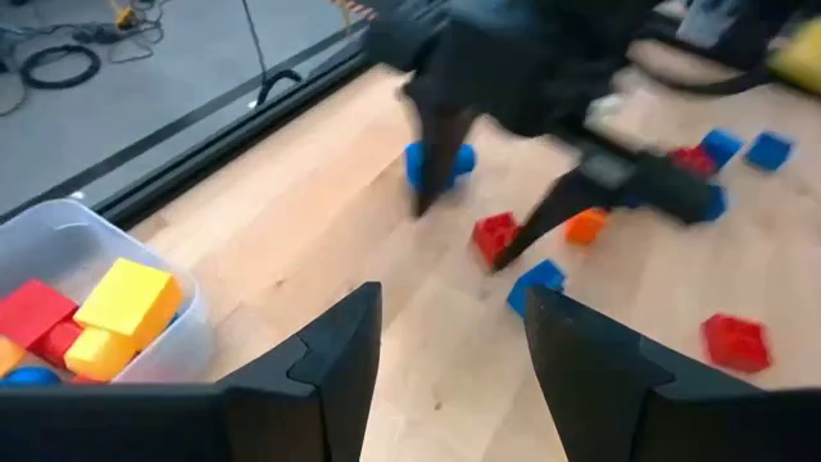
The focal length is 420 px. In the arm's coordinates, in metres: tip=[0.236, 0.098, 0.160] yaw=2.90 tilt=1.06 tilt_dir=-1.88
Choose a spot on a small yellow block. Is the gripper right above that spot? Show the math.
Small yellow block: at (130, 307)
Spot straight below the gripper: (399, 460)
Gap right in the image ≈ -0.146 m
Gap up in the image ≈ 0.054 m
Image right, in the arm's axes = (cos(yaw), sin(yaw)) = (cos(2.90), sin(2.90)) = (-0.971, 0.239)
Image up, in the arm's axes = (-sin(yaw), cos(yaw)) = (-0.239, -0.971)
Move = gap right · image right + gap up · image up = -0.146 · (-0.971, 0.239) + 0.054 · (-0.239, -0.971) = (0.129, -0.087) m
Goal = tip + move = (0.236, 0.098) + (0.129, -0.087) = (0.365, 0.011) m
Distance to move = √(0.129² + (-0.087)²) = 0.156 m
Lined up (within 0.02 m)? 0.156 ≥ 0.02, so no
